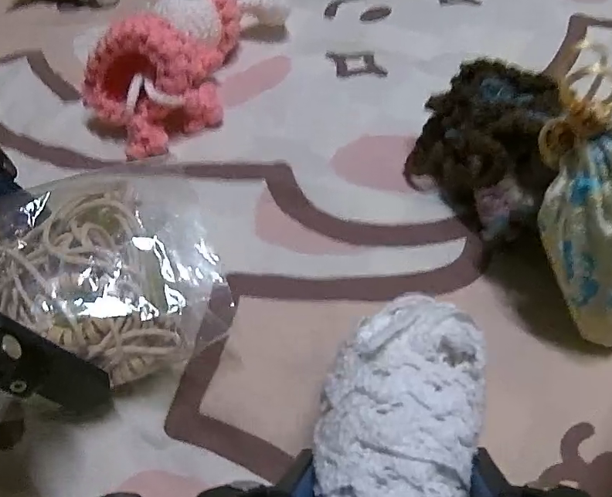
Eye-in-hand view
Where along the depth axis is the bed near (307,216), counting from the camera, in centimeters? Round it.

24 centimeters

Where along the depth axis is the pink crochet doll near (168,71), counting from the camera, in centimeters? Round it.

25 centimeters

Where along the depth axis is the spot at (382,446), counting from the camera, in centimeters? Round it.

11 centimeters

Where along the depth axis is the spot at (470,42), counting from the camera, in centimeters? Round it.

31 centimeters

